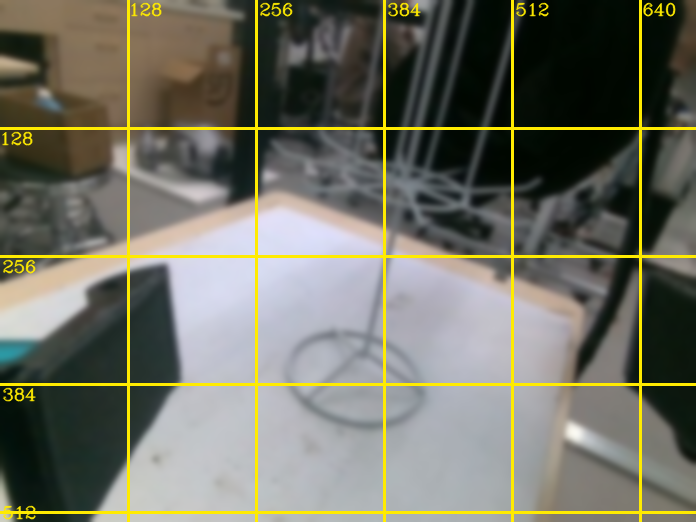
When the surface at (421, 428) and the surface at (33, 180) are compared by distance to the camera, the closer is the surface at (421, 428).
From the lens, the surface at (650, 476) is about 1.4 meters away.
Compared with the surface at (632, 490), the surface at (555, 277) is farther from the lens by 1.1 meters.
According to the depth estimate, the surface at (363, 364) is 0.5 meters from the camera.
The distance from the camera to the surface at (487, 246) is 2.7 meters.
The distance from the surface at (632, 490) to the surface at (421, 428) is 1.2 meters.
